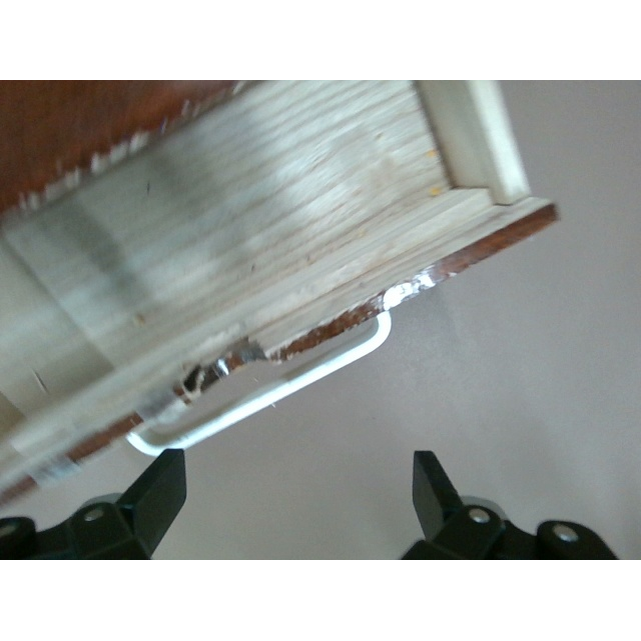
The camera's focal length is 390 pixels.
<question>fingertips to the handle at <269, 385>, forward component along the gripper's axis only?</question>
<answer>Around 6.5 cm</answer>
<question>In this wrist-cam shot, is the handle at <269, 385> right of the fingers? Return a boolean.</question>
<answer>False</answer>
